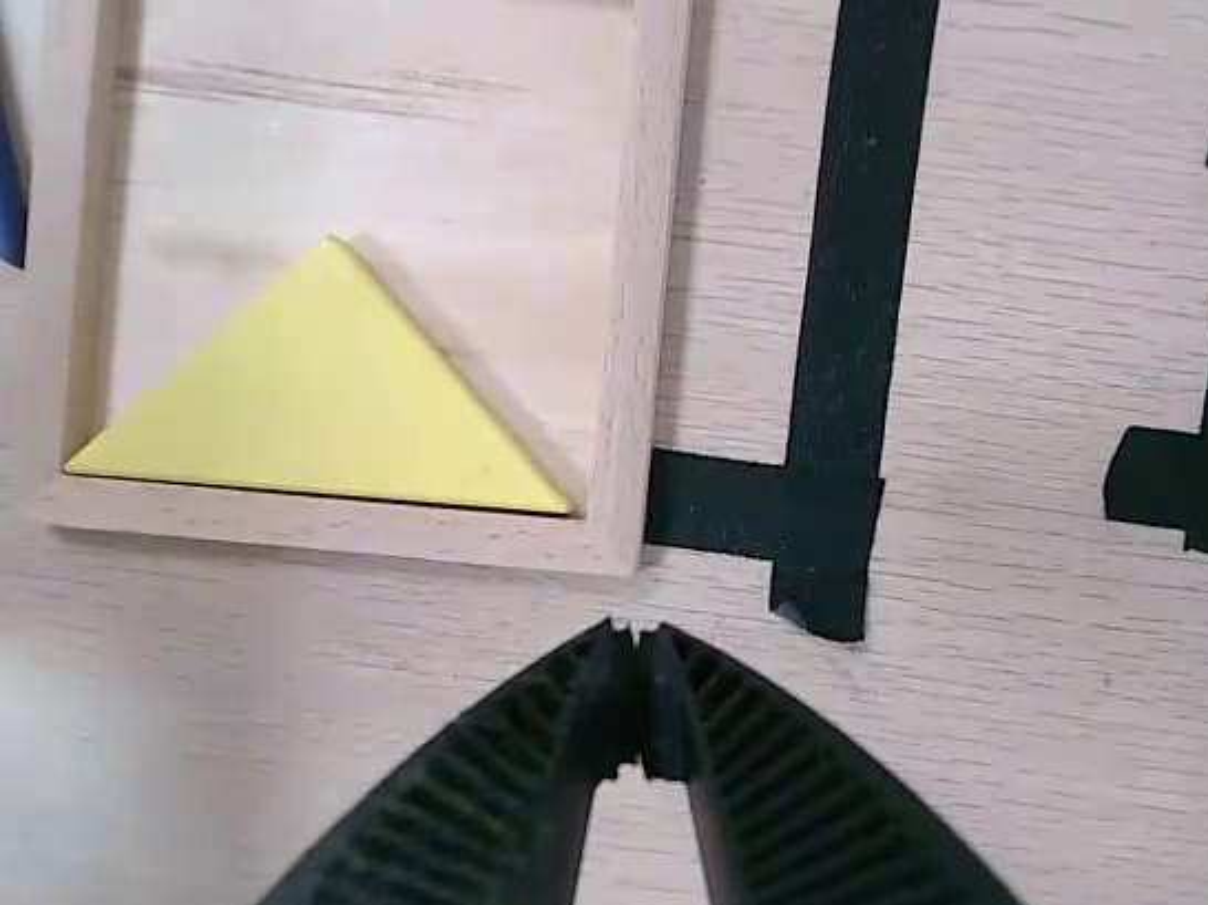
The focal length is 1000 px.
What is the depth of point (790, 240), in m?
0.195
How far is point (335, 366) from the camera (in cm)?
18.8
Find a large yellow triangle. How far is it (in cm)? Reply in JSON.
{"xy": [317, 392], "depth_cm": 18.8}
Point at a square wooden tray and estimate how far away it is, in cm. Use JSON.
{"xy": [483, 142], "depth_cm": 19.4}
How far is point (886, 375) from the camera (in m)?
0.196
